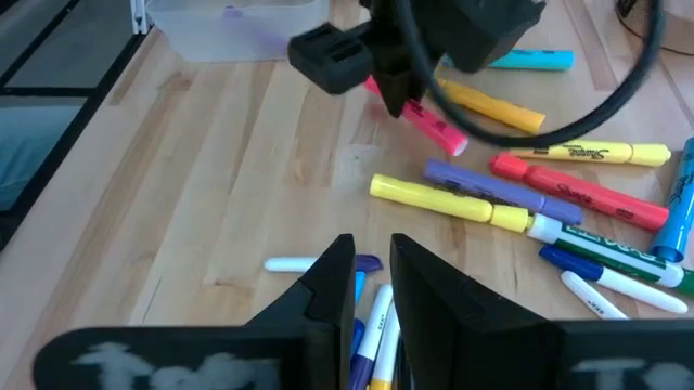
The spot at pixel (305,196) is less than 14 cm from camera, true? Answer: Nope
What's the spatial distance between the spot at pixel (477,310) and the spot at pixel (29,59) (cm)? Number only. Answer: 254.1
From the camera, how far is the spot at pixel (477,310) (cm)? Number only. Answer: 6.3
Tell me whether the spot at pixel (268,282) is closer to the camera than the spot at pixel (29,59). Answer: Yep
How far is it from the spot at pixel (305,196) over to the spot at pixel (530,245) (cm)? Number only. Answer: 18.0
